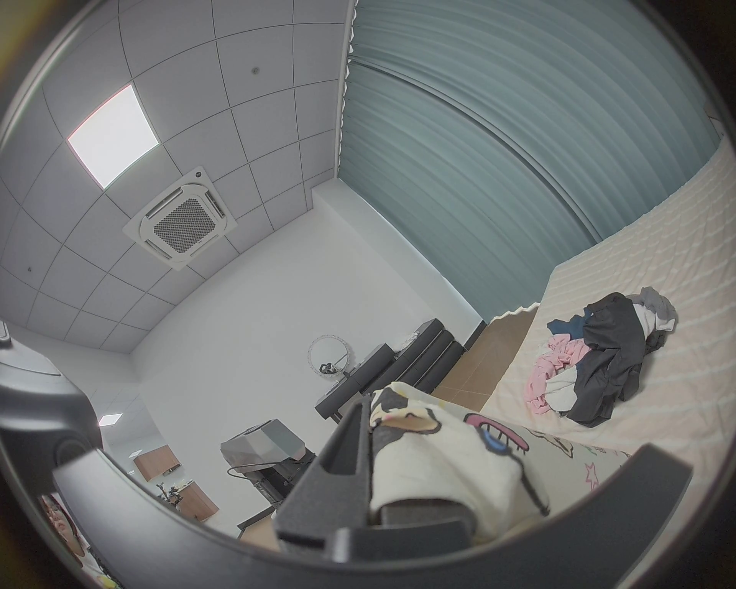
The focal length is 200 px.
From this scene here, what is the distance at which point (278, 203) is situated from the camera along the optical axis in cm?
230.6

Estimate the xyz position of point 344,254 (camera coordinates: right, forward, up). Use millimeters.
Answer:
(-326, 2659, 539)

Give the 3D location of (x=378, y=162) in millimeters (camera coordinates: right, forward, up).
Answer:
(113, 1944, 1465)

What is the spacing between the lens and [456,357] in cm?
212.0

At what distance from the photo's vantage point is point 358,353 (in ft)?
7.556

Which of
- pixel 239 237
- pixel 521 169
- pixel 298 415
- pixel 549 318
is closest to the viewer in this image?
pixel 549 318

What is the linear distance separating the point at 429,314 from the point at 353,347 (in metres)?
0.985

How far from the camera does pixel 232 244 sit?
2.226 metres

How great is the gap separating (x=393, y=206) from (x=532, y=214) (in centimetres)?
152.6

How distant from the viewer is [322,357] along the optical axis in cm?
223.3

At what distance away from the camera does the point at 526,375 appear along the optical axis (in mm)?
606

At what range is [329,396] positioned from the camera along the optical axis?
70.71 inches

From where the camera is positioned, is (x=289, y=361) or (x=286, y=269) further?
(x=286, y=269)

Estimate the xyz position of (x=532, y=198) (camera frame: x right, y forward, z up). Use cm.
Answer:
(116.2, 106.1, 67.5)

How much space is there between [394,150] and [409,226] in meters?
0.892

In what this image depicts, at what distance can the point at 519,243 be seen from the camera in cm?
135.5

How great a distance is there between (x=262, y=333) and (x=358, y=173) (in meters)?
2.342

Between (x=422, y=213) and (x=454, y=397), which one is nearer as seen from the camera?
(x=454, y=397)

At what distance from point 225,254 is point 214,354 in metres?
1.305

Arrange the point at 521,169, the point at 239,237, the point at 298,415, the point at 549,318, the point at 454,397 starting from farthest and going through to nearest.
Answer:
the point at 239,237 → the point at 298,415 → the point at 454,397 → the point at 521,169 → the point at 549,318

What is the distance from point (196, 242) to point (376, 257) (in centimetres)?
212.7

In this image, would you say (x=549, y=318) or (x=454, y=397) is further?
(x=454, y=397)

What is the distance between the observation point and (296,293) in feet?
7.939
